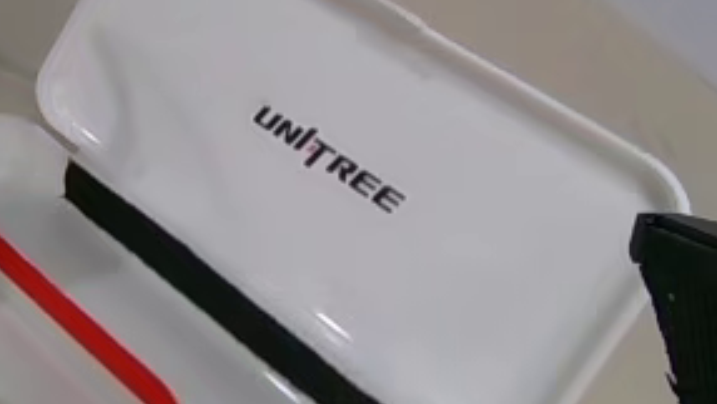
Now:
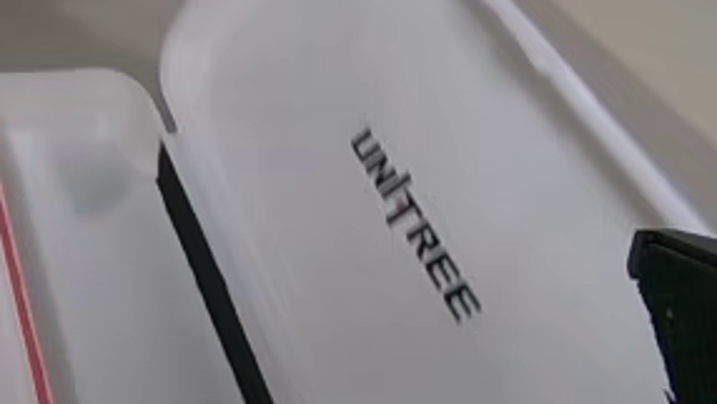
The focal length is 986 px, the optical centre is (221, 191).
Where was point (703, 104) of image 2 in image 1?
hidden
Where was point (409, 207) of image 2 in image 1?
moved
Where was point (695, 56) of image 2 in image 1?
hidden
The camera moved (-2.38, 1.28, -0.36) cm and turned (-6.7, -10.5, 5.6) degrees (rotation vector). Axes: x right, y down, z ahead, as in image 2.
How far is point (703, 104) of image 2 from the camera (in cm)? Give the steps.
Match in image 1: hidden, so can't triangulate
Estimated depth ~ 38.8 cm
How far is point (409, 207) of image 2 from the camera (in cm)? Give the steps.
Match in image 1: it moved, so can't triangulate
Estimated depth ~ 21.8 cm
